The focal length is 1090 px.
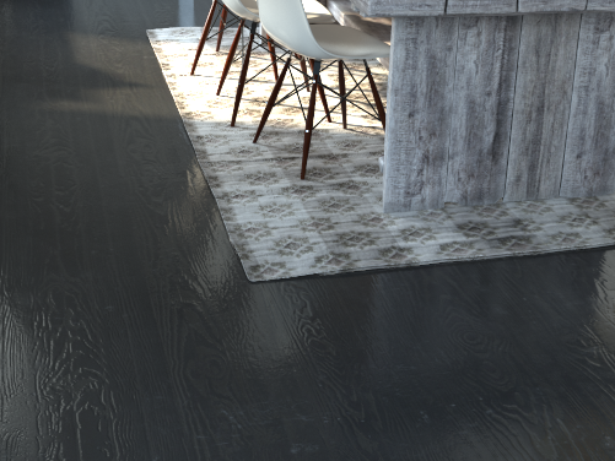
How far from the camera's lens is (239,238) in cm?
335

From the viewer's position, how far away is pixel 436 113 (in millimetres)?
3427

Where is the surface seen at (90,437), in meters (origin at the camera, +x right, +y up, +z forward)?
(-0.47, -0.45, 2.46)

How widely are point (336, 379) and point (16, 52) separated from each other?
2997 millimetres

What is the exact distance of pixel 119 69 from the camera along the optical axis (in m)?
4.87

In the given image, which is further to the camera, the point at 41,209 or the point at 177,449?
the point at 41,209

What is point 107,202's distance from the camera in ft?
11.7

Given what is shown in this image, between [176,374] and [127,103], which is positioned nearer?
[176,374]

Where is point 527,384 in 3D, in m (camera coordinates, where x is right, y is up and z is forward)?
(0.54, -0.38, 2.67)

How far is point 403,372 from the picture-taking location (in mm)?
2711

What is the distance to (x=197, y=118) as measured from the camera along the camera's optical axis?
431 centimetres

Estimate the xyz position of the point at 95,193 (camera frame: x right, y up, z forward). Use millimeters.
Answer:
(-697, 126, 3647)

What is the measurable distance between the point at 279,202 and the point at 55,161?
85 cm

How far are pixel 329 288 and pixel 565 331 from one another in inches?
26.2

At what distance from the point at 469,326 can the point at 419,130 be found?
78 centimetres

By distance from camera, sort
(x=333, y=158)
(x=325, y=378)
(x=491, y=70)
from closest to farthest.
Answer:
(x=325, y=378) < (x=491, y=70) < (x=333, y=158)

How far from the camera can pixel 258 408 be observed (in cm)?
256

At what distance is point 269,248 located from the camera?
3.29 meters

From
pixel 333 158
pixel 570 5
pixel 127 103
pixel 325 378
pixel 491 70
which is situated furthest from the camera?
pixel 127 103

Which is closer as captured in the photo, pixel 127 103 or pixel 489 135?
pixel 489 135

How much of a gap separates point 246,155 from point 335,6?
137cm

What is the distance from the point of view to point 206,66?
492cm

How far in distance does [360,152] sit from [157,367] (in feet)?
5.11
